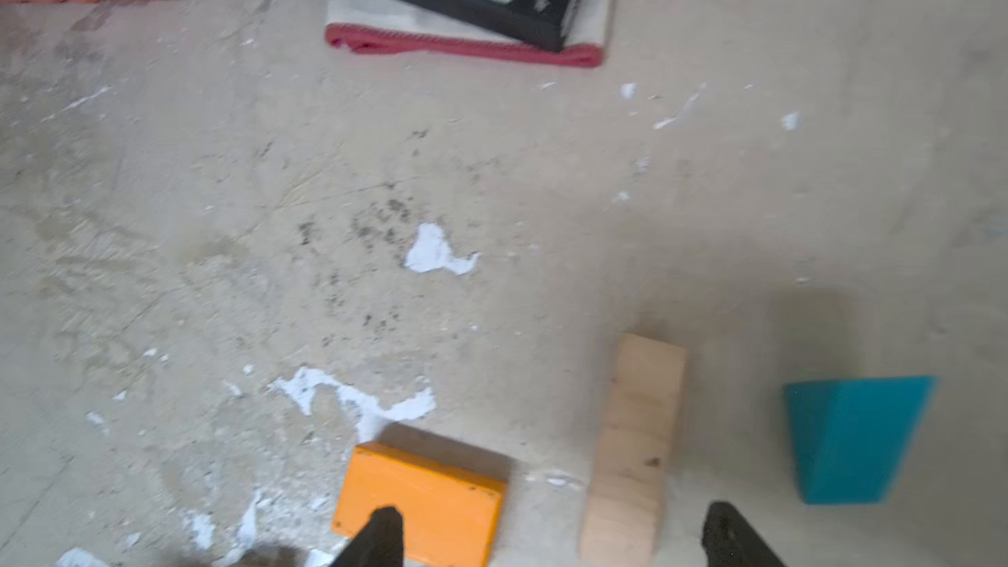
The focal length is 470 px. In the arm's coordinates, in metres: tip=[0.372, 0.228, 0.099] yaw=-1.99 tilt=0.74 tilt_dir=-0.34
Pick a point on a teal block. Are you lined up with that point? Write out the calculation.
Teal block: at (855, 420)
Spot straight below the gripper: (563, 475)
Gap right in the image ≈ 0.094 m
Gap up in the image ≈ 0.019 m
Image right, in the arm's axes = (cos(yaw), sin(yaw)) = (cos(-1.99), sin(-1.99)) = (-0.407, -0.913)
Image up, in the arm's axes = (-sin(yaw), cos(yaw)) = (0.913, -0.407)
Move = gap right × image right + gap up × image up = 0.094 × (-0.407, -0.913) + 0.019 × (0.913, -0.407) = (-0.021, -0.094) m
Goal = tip + move = (0.372, 0.228) + (-0.021, -0.094) = (0.351, 0.134) m
Distance to move = √((-0.021)² + (-0.094)²) = 0.096 m
Lined up (within 0.02 m)? 0.096 ≥ 0.02, so no
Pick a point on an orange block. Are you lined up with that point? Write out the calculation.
Orange block: at (444, 500)
Spot straight below the gripper: (563, 475)
Gap right in the image ≈ -0.041 m
Gap up in the image ≈ -0.005 m
Image right, in the arm's axes = (cos(yaw), sin(yaw)) = (cos(-1.99), sin(-1.99)) = (-0.407, -0.913)
Image up, in the arm's axes = (-sin(yaw), cos(yaw)) = (0.913, -0.407)
Move = gap right × image right + gap up × image up = -0.041 × (-0.407, -0.913) + (-0.005) × (0.913, -0.407) = (0.012, 0.039) m
Goal = tip + move = (0.372, 0.228) + (0.012, 0.039) = (0.384, 0.267) m
Distance to move = √(0.012² + 0.039²) = 0.041 m
Lined up (within 0.02 m)? 0.041 ≥ 0.02, so no
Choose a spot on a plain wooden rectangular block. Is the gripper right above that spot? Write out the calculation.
Plain wooden rectangular block: at (627, 488)
Spot straight below the gripper: (563, 475)
Gap right in the image ≈ 0.023 m
Gap up in the image ≈ -0.002 m
Image right, in the arm's axes = (cos(yaw), sin(yaw)) = (cos(-1.99), sin(-1.99)) = (-0.407, -0.913)
Image up, in the arm's axes = (-sin(yaw), cos(yaw)) = (0.913, -0.407)
Move = gap right × image right + gap up × image up = 0.023 × (-0.407, -0.913) + (-0.002) × (0.913, -0.407) = (-0.011, -0.020) m
Goal = tip + move = (0.372, 0.228) + (-0.011, -0.020) = (0.361, 0.208) m
Distance to move = √((-0.011)² + (-0.020)²) = 0.023 m
Lined up (within 0.02 m)? 0.023 ≥ 0.02, so no
